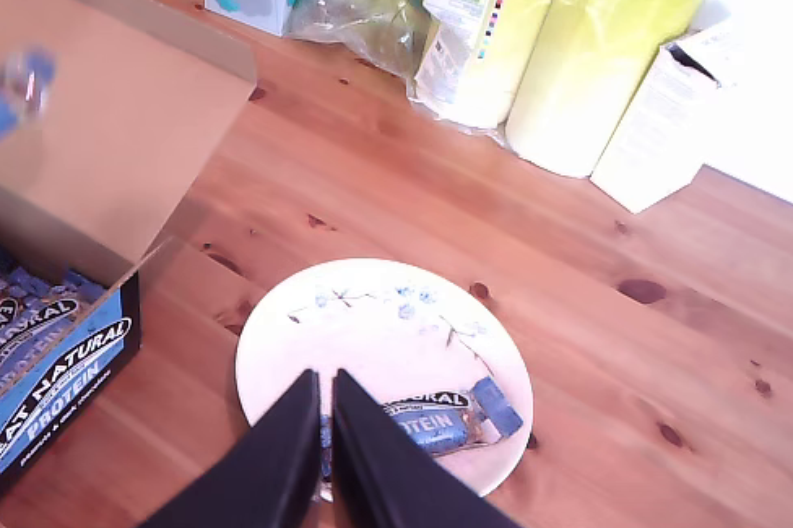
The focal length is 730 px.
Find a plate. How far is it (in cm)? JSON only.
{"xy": [408, 332], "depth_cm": 53.4}
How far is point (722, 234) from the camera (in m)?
0.68
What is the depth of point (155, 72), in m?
0.48
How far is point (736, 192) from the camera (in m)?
0.72
